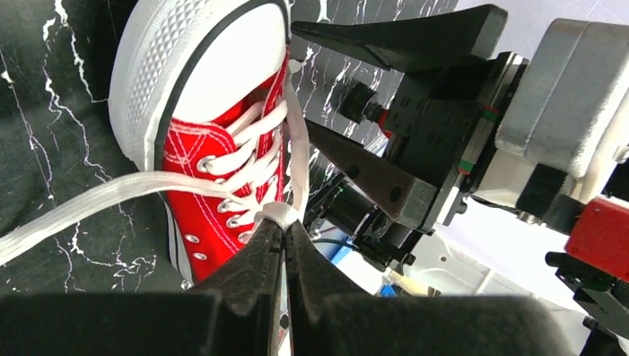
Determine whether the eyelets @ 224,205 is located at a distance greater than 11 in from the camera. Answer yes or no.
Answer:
No.
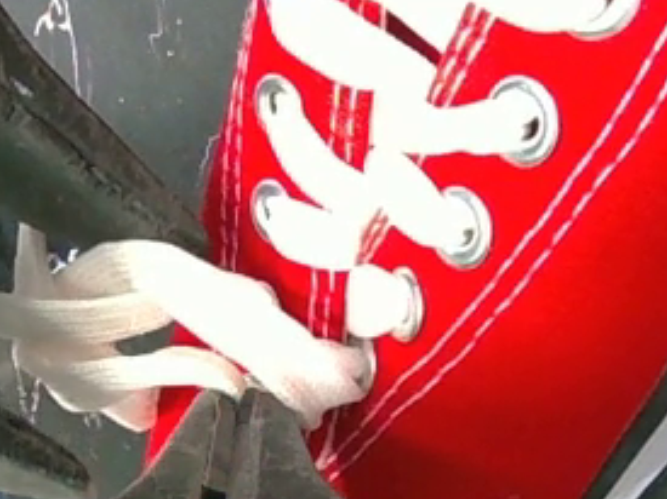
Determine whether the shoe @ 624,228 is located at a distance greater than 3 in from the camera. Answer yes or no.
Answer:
Yes.
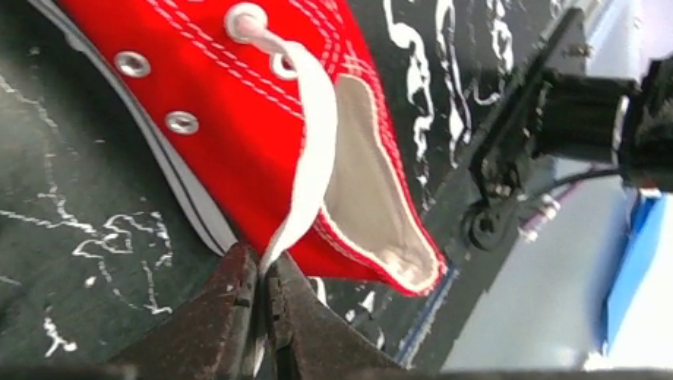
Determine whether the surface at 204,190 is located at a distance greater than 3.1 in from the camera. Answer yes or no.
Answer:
Yes.
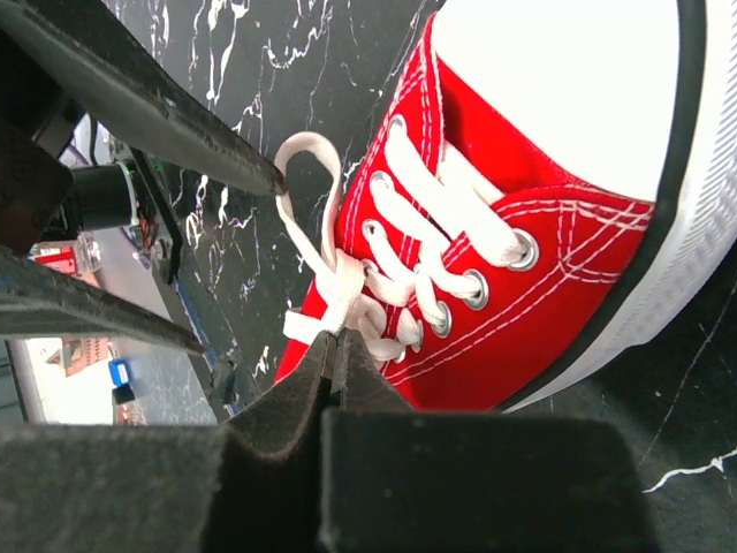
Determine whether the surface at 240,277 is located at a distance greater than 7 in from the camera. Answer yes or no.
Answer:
Yes.
